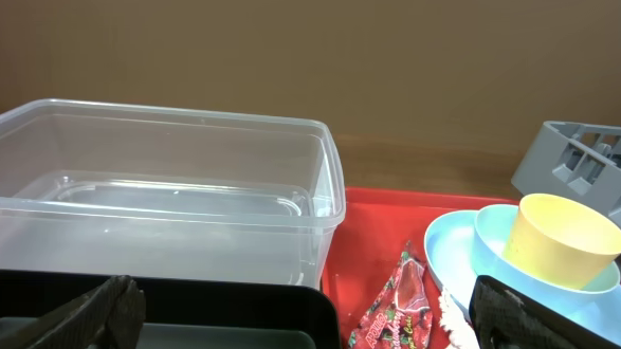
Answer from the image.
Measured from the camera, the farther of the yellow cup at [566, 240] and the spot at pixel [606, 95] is the spot at pixel [606, 95].
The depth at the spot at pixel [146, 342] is 24.8 cm.
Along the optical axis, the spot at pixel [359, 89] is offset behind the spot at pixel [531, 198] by 27.9 cm.
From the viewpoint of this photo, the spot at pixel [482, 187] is 51.2 cm away.
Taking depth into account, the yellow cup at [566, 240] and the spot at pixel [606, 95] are 48.8 cm apart.
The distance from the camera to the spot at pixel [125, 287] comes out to 8.7 cm.
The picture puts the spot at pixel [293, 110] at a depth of 59.8 cm.
